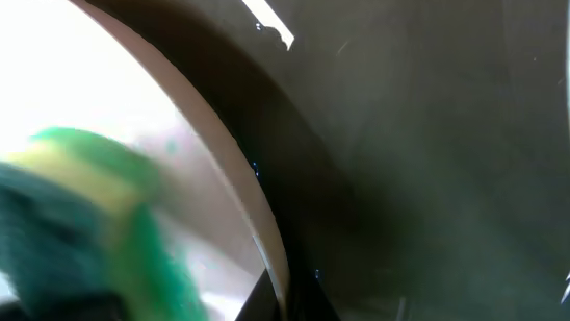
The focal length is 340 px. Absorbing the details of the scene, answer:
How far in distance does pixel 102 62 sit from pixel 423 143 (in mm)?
91

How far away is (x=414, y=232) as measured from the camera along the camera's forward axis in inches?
3.16

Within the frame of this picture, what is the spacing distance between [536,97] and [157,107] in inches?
3.55

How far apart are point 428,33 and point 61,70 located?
0.11 meters

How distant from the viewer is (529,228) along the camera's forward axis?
0.226ft

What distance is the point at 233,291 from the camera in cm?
11.0

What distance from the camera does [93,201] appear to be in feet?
0.32

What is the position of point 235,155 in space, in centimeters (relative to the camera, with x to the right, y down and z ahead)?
(-1.3, -0.1, 9.1)

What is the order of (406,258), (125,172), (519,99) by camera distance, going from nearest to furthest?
(519,99), (406,258), (125,172)

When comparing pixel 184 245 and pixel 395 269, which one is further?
pixel 184 245

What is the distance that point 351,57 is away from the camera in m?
0.07

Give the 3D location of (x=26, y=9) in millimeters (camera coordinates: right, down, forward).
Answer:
(-79, -46, 102)

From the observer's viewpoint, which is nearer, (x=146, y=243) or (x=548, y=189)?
(x=548, y=189)

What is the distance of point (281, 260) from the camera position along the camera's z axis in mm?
87

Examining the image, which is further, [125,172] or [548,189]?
[125,172]

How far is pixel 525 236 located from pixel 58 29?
133 mm

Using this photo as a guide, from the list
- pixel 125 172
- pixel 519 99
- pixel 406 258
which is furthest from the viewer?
pixel 125 172

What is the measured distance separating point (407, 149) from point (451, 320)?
0.05 m

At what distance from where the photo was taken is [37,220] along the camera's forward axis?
92 mm

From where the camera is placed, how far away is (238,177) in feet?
0.29

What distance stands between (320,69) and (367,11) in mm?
15

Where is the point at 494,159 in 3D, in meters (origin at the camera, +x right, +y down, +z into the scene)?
(0.042, 0.000, 0.067)

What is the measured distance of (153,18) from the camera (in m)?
0.09
